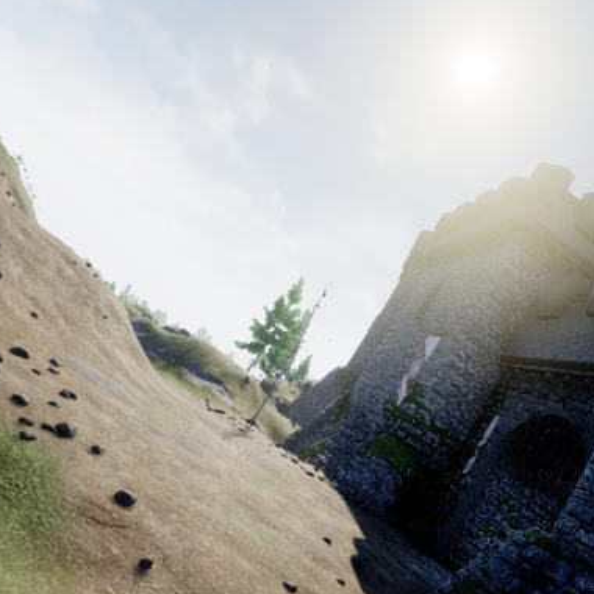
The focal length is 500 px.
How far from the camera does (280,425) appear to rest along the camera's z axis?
32541 millimetres

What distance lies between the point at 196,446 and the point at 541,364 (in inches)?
544

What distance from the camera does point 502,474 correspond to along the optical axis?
18.8 metres

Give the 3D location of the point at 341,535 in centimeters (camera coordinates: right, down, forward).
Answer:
(113, 591, 1219)

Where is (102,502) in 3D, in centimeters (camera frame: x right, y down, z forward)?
(-239, 256, 630)

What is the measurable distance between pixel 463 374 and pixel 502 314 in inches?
128

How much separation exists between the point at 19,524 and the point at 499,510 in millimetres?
18092

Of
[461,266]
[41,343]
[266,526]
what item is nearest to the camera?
[266,526]

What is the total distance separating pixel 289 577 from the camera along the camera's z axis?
24.5ft

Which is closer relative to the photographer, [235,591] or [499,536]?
[235,591]

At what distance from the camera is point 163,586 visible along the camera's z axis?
5440 millimetres

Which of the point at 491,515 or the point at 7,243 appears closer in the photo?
the point at 7,243

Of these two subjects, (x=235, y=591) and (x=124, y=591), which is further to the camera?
(x=235, y=591)

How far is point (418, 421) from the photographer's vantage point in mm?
21014

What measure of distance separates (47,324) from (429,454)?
51.5 feet

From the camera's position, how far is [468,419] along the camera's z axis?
21362 mm

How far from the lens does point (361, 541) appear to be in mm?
12831

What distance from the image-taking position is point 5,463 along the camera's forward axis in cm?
611

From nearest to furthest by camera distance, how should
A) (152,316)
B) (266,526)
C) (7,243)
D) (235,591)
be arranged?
(235,591) → (266,526) → (7,243) → (152,316)

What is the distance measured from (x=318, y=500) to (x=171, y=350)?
19.8 m

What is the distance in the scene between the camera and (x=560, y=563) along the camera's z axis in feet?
32.3

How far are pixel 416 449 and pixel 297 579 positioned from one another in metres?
14.4

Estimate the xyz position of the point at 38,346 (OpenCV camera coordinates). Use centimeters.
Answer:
(-549, 107, 1101)
